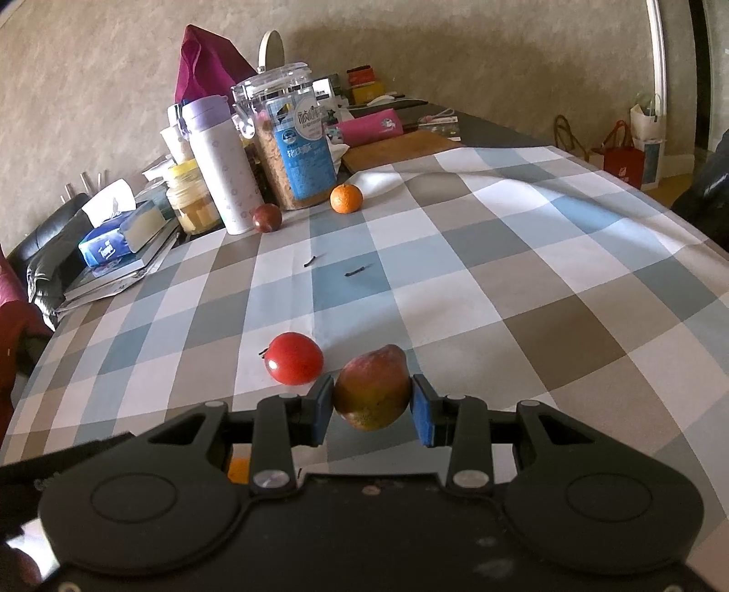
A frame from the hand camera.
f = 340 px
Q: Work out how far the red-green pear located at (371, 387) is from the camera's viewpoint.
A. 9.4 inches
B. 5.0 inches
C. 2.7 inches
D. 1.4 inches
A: B
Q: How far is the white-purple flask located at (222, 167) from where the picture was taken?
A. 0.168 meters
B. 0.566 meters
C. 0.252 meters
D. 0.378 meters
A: D
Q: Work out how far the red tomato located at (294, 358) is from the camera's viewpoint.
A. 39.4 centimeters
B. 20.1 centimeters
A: B
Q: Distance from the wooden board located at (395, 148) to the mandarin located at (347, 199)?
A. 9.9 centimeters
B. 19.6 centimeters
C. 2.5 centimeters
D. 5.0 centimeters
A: B
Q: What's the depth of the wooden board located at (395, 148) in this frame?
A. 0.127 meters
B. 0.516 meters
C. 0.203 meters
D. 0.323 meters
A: B
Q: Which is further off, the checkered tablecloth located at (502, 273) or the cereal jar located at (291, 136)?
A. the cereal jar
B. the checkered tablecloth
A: A
